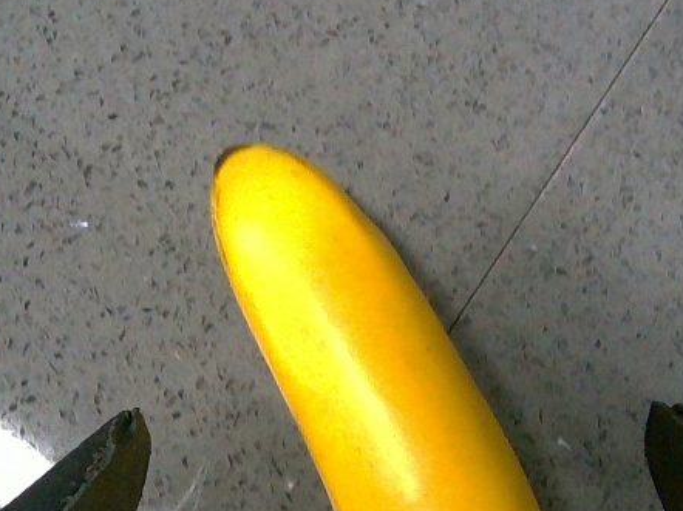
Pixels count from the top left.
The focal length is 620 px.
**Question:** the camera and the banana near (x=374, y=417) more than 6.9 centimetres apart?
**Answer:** yes

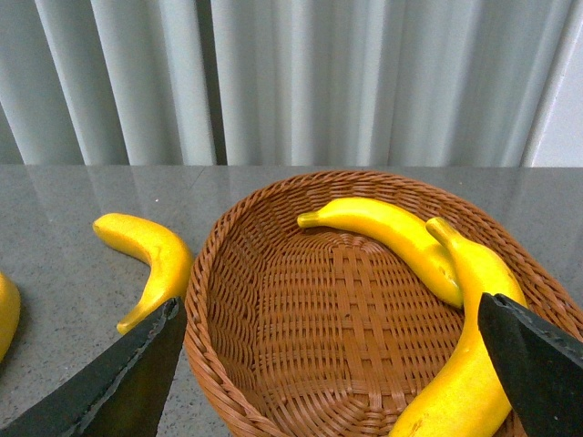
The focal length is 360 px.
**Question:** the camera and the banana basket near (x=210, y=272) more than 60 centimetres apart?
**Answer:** no

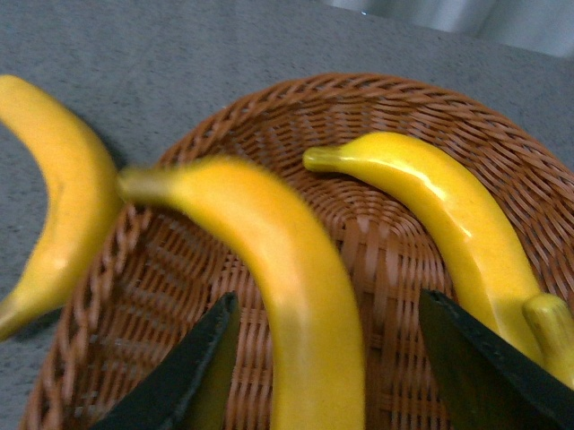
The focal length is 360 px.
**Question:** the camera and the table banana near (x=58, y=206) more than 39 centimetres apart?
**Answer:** no

